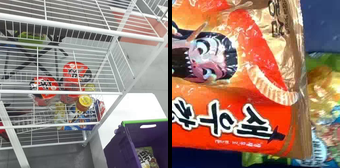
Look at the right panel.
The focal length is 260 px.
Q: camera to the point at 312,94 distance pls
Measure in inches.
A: 7.7 in
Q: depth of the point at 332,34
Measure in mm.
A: 240 mm
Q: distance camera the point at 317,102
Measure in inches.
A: 7.7 in
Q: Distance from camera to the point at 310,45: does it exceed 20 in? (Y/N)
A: N
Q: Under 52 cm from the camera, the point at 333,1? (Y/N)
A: Y
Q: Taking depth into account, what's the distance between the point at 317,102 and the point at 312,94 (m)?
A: 0.007 m
